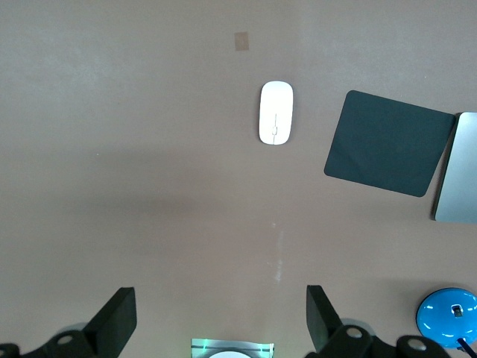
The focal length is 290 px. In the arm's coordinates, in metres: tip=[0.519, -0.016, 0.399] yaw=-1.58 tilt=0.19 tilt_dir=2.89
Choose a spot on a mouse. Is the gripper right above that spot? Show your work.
Mouse: pixel (277, 92)
Going straight down, the gripper lands at: (245, 156)
Error right in the picture ≈ 0.059 m
Error up in the picture ≈ 0.116 m
Picture right, in the arm's axes = (cos(yaw), sin(yaw)) = (cos(-1.58), sin(-1.58)) = (-0.009, -1.000)
Picture up, in the arm's axes = (-sin(yaw), cos(yaw)) = (1.000, -0.009)
Move = error right × picture right + error up × picture up = 0.059 × (-0.009, -1.000) + 0.116 × (1.000, -0.009) = (0.115, -0.060) m
New position = tip + move = (0.519, -0.016) + (0.115, -0.060) = (0.634, -0.076) m
Distance to move = √(0.115² + (-0.060)²) = 0.130 m
Lined up (within 0.02 m)? 0.130 ≥ 0.02, so no
